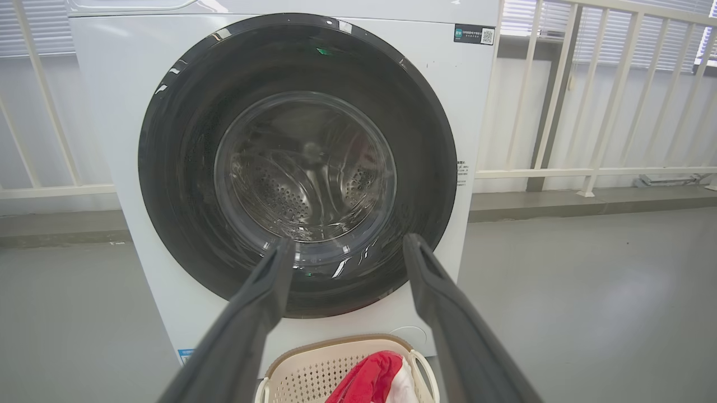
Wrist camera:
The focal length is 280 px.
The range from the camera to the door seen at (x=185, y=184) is 41.0 cm.
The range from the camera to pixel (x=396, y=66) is 37.4 cm.
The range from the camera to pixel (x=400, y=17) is 39.2 cm.
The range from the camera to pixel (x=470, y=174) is 49.0 cm.
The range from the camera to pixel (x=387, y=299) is 56.0 cm.
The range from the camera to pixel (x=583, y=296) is 87.0 cm.
